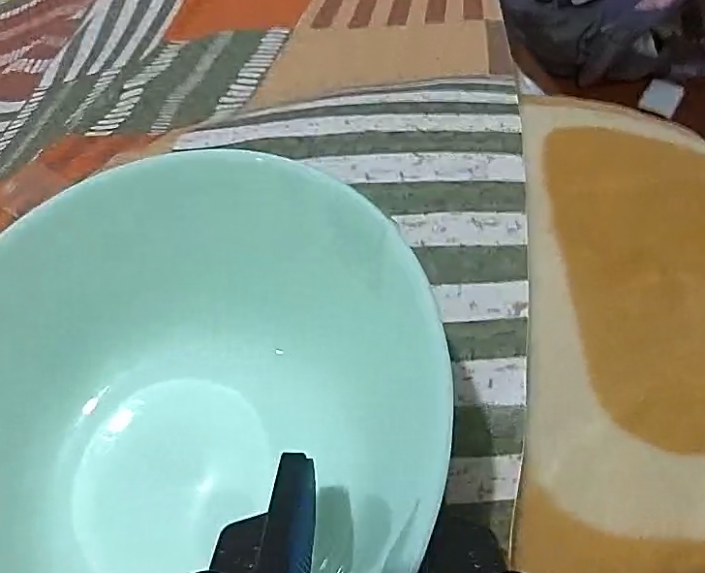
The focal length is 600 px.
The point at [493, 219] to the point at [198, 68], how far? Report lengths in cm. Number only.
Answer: 23.2
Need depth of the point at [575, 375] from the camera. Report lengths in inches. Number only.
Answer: 5.4
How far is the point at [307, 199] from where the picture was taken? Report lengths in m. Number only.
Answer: 0.134
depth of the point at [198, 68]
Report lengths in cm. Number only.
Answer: 32.8
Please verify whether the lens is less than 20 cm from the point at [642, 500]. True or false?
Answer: true
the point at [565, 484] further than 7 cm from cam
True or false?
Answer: true
